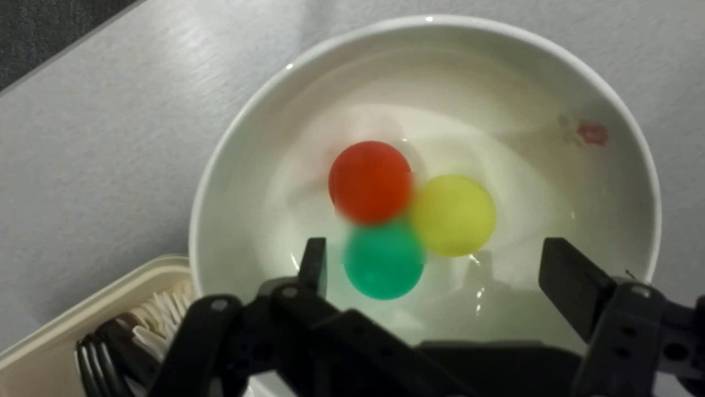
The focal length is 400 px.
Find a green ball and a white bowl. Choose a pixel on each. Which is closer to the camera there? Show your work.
Green ball: at (385, 258), depth ≈ 20.2 cm
White bowl: at (454, 87), depth ≈ 17.7 cm
Compare the depths: 17.7 < 20.2
Closer: white bowl
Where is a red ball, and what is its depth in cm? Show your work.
Pixel: (370, 183)
Edge pixels: (328, 183), (412, 183)
Size in the image = 412 − 328 = 84 px
Physical size ≈ 4.1 cm
Distance = focal length × physical size / size in the image = 400 × 4.1 / 84 = 19.5 cm
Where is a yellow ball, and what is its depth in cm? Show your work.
Pixel: (451, 214)
Edge pixels: (425, 185), (481, 246)
Size in the image = √((481 − 425)² + (246 − 185)²) = 83 px
Physical size ≈ 4.1 cm
Distance = focal length × physical size / size in the image = 400 × 4.1 / 83 = 19.8 cm
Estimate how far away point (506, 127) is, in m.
0.189
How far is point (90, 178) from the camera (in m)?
0.220
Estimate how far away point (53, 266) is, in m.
0.238
